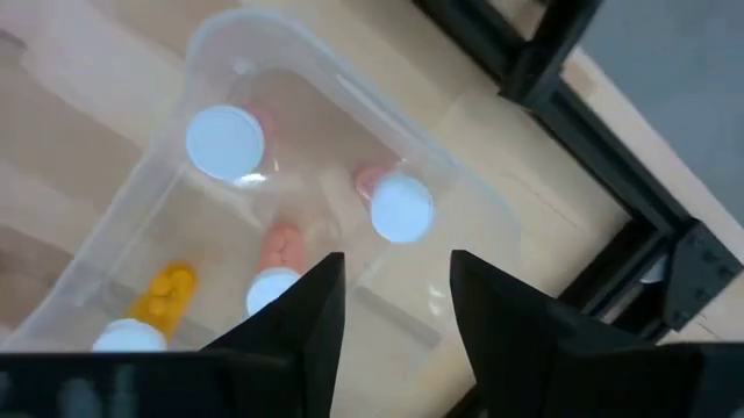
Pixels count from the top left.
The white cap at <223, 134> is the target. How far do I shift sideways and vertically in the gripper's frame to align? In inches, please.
Shift 2.5 in left and 1.3 in up.
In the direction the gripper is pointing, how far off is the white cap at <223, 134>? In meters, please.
0.040 m or so.
